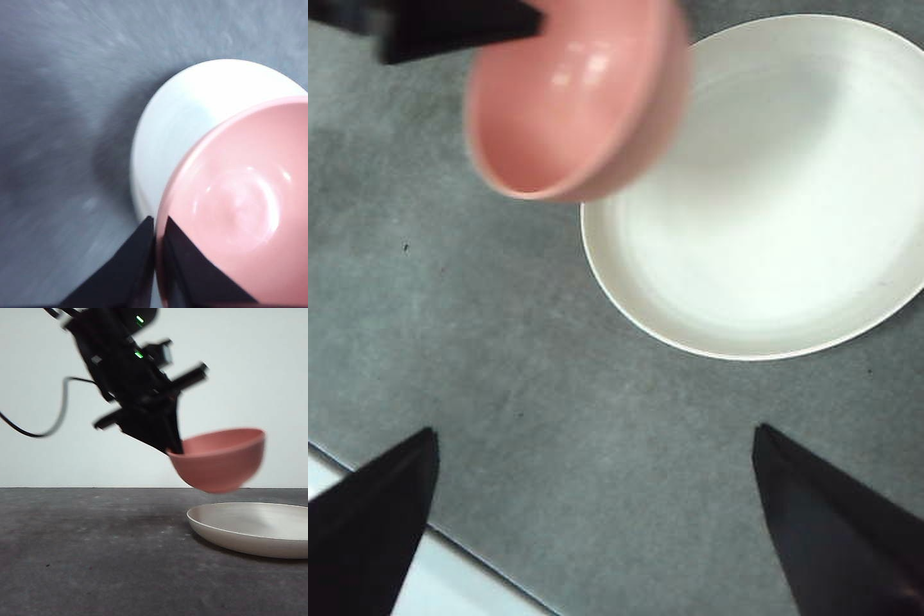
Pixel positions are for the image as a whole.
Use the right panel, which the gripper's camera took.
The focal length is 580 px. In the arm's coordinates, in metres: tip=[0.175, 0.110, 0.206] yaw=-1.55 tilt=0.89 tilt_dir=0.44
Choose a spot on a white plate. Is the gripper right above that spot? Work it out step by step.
White plate: at (791, 194)
Where the gripper would land: (768, 514)
Gap right in the image ≈ 0.032 m
Gap up in the image ≈ 0.166 m
Image right, in the arm's axes = (cos(yaw), sin(yaw)) = (cos(-1.55), sin(-1.55)) = (0.021, -1.000)
Image up, in the arm's axes = (-sin(yaw), cos(yaw)) = (1.000, 0.021)
Move = gap right × image right + gap up × image up = 0.032 × (0.021, -1.000) + 0.166 × (1.000, 0.021) = (0.167, -0.029) m
Goal = tip + move = (0.175, 0.110) + (0.167, -0.029) = (0.342, 0.081) m
Distance to move = √(0.167² + (-0.029)²) = 0.169 m
Lined up (within 0.02 m)? 0.169 ≥ 0.02, so no
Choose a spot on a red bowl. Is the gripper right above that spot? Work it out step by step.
Red bowl: at (576, 95)
Where the gripper would land: (768, 514)
Gap right in the image ≈ -0.063 m
Gap up in the image ≈ 0.210 m
Image right, in the arm's axes = (cos(yaw), sin(yaw)) = (cos(-1.55), sin(-1.55)) = (0.021, -1.000)
Image up, in the arm's axes = (-sin(yaw), cos(yaw)) = (1.000, 0.021)
Move = gap right × image right + gap up × image up = -0.063 × (0.021, -1.000) + 0.210 × (1.000, 0.021) = (0.209, 0.067) m
Goal = tip + move = (0.175, 0.110) + (0.209, 0.067) = (0.384, 0.177) m
Distance to move = √(0.209² + 0.067²) = 0.219 m
Lined up (within 0.02 m)? 0.219 ≥ 0.02, so no
